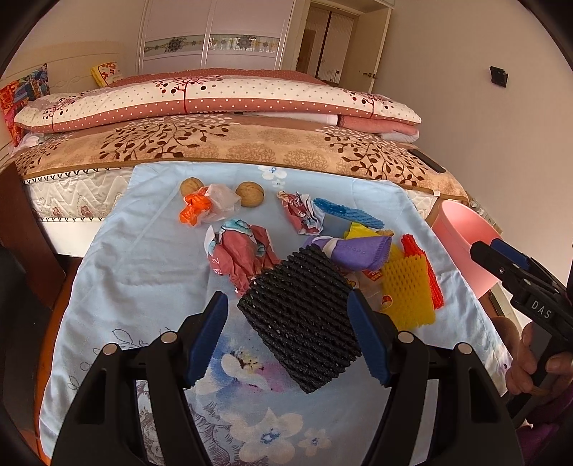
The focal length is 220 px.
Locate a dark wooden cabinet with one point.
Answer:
(25, 229)

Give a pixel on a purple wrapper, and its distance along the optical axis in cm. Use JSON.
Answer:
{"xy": [358, 251], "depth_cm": 18.4}

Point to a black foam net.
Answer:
(301, 319)

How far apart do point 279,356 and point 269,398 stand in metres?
0.036

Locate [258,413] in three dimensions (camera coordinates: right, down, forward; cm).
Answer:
(-2.1, 12.6, 11.9)

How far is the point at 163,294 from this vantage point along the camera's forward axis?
0.177m

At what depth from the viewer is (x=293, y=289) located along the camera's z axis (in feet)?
0.527

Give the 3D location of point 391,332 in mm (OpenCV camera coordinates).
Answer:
(42, 39, 77)

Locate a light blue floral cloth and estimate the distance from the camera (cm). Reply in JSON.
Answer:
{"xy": [143, 272], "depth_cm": 18.7}

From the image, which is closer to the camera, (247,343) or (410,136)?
(247,343)

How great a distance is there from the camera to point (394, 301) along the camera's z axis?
0.642ft

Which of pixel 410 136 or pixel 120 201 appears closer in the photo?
pixel 120 201

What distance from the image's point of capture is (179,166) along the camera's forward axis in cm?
32.5

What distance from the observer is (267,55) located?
6.048 feet

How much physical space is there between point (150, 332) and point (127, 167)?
1.408 ft

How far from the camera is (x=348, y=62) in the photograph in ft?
7.996

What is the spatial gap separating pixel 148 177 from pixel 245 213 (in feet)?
0.595

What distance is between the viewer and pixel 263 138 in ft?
1.599

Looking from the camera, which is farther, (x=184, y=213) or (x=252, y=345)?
(x=184, y=213)

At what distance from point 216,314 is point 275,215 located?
0.206 metres

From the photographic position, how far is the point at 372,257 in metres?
0.176
